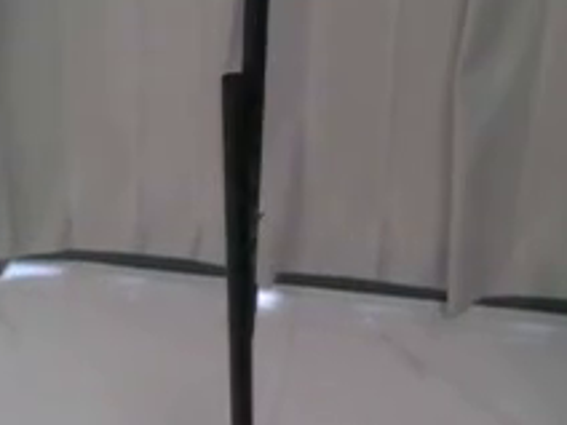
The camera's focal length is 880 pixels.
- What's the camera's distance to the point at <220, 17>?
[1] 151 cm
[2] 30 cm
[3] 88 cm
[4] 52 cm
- [1]
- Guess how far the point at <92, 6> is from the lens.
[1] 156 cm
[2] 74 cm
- [1]
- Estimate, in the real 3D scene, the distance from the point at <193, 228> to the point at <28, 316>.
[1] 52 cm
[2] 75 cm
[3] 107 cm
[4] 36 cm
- [4]
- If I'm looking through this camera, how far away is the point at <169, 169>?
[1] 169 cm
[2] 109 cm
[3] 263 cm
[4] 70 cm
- [1]
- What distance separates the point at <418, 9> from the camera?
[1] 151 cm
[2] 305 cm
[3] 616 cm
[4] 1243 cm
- [1]
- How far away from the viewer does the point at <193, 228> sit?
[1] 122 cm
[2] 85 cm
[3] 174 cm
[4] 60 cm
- [3]
